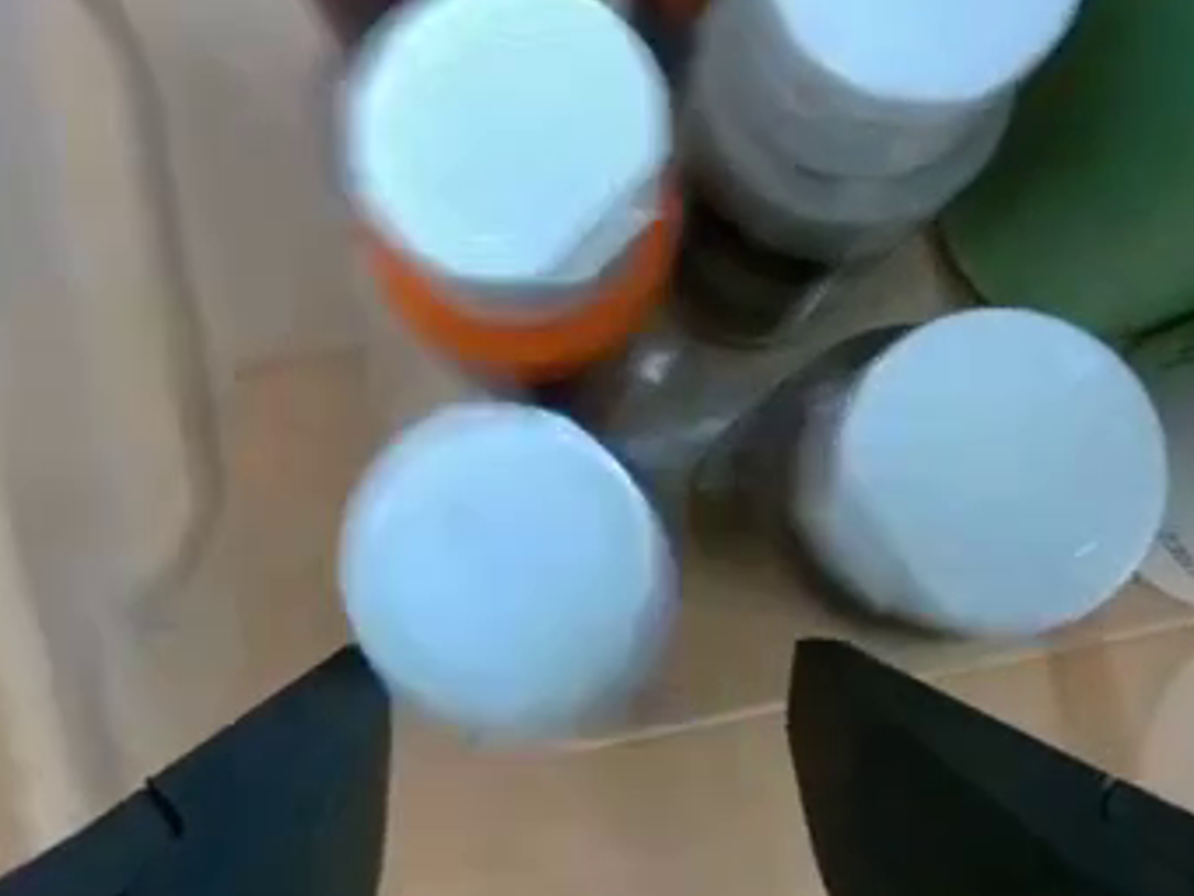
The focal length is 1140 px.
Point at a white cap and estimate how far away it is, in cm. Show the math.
Location: (985, 467)
Opposite edges: (878, 606), (1108, 347)
Apparent size = √((1108 - 878)² + (606 - 347)²) = 346 px
Physical size ≈ 2.8 cm
Distance = focal length · physical size / apparent size = 1140 · 2.8 / 346 = 9.2 cm
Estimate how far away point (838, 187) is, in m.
0.114
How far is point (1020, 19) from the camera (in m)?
0.093
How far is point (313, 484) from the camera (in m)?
0.200
